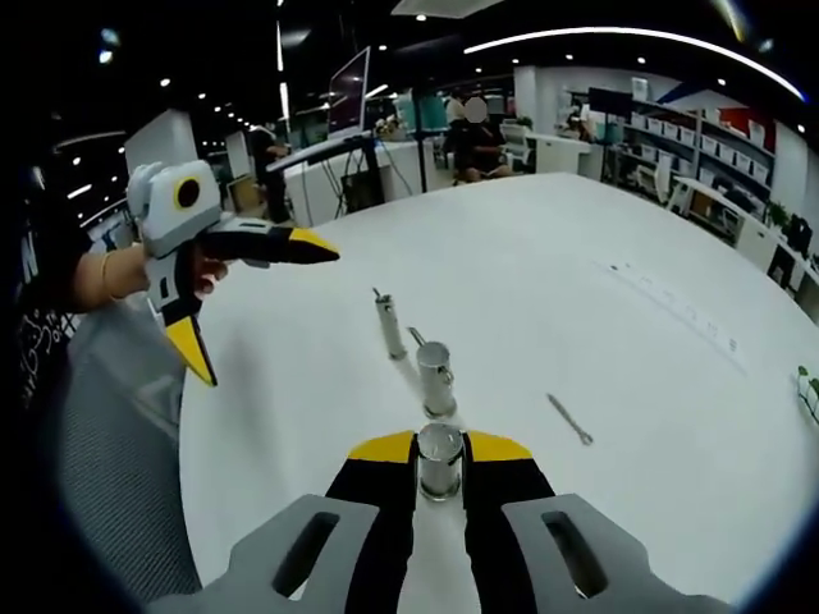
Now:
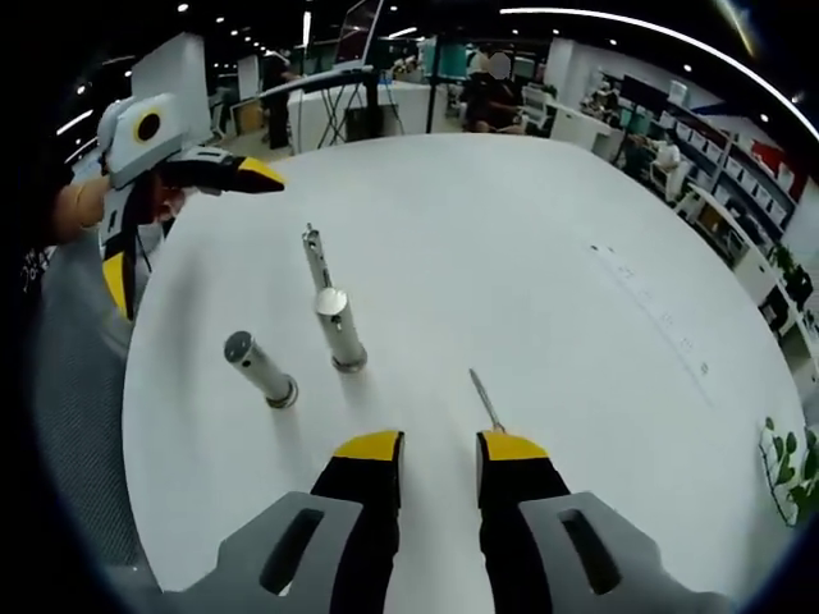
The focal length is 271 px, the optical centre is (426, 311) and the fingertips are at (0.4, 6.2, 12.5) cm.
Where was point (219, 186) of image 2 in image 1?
[267, 257]
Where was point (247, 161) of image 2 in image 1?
[295, 232]
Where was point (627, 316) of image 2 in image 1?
[655, 319]
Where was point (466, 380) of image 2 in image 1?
[546, 405]
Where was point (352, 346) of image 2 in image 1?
[443, 395]
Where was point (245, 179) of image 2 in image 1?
[295, 250]
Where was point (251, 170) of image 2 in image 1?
[302, 240]
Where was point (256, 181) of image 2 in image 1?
[308, 251]
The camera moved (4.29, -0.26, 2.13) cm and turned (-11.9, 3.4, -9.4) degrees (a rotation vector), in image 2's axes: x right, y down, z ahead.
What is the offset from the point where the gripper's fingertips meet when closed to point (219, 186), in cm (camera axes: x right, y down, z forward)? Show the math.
In image 1: (267, 257)
Lens distortion: too large to triangulate
Depth ≈ 16.4 cm
Right of the camera ≈ -18.1 cm
Down from the camera ≈ -10.9 cm
From the fingertips = (right, down, depth) - fingertips = (-18.1, -10.9, 16.4) - (0.4, 6.2, 12.5) = (-18.5, -17.1, 3.9) cm
Between the fingers? no
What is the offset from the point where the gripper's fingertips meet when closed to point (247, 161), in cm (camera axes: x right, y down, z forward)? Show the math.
In image 1: (295, 232)
Lens distortion: too large to triangulate
Depth ≈ 16.7 cm
Right of the camera ≈ -15.4 cm
Down from the camera ≈ -12.8 cm
From the fingertips = (right, down, depth) - fingertips = (-15.4, -12.8, 16.7) - (0.4, 6.2, 12.5) = (-15.8, -19.0, 4.2) cm
Between the fingers? no
